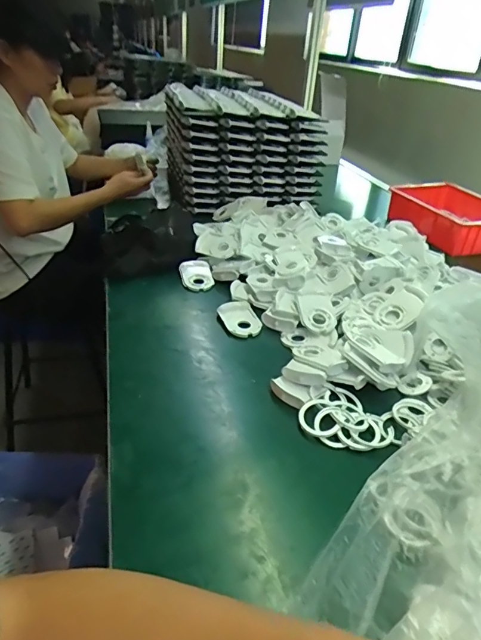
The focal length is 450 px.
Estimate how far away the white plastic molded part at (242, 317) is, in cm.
73.0
